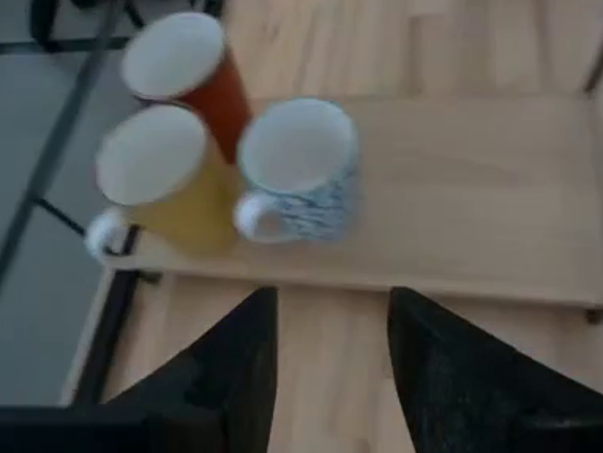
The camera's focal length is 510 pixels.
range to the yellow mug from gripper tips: 28.2 centimeters
